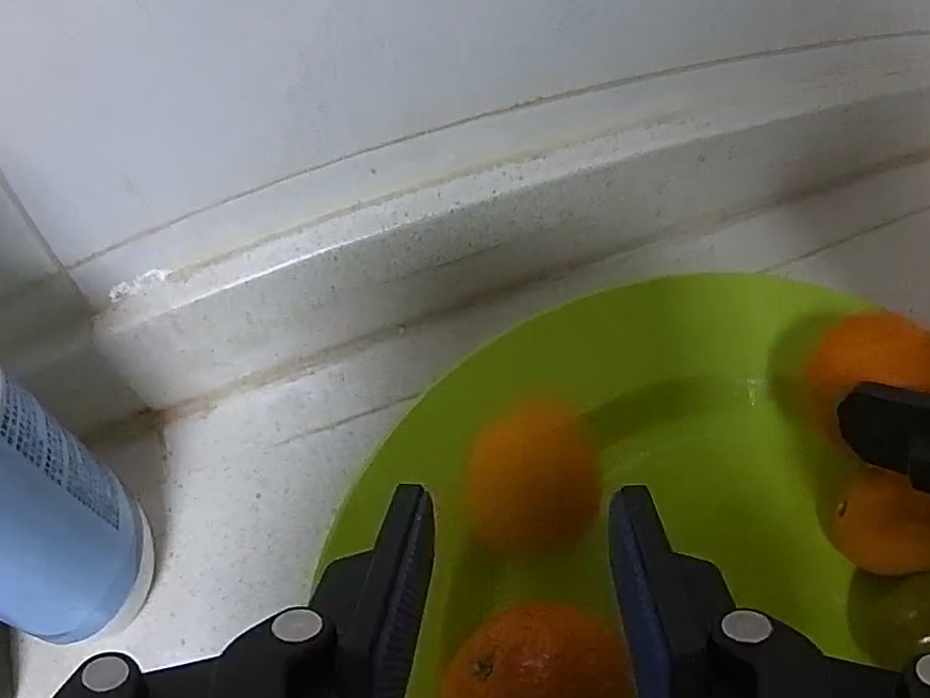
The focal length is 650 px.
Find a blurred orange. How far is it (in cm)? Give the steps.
Position in the image: (532, 475)
Opposite edges: (465, 474), (601, 474)
Span in pixels = 601 − 465 = 136 px
Actual span ≈ 3.4 cm
Distance = focal length × actual span / span in pixels = 650 × 3.4 / 136 = 16.2 cm
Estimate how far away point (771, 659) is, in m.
0.07
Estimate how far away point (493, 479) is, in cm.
15.6
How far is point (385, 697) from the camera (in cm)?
6.9
